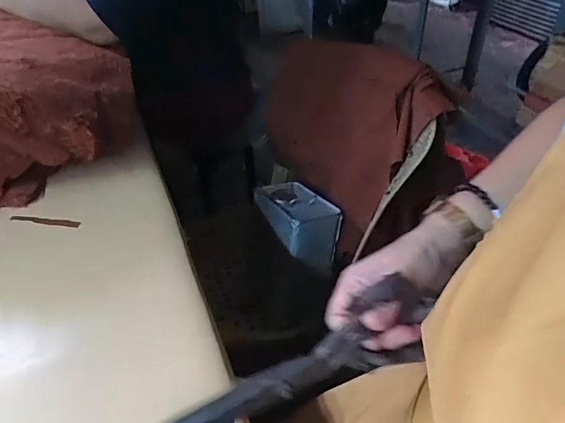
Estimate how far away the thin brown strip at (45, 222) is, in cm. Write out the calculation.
Edge pixels: (10, 217), (80, 224)
True size ≈ 8.4 cm
Size in the image = sqrt((80 - 10)^2 + (224 - 217)^2) = 70 px
Focal length ≈ 440 px
Depth = focal length * true size / size in the image = 440 * 8.4 / 70 = 52.8 cm
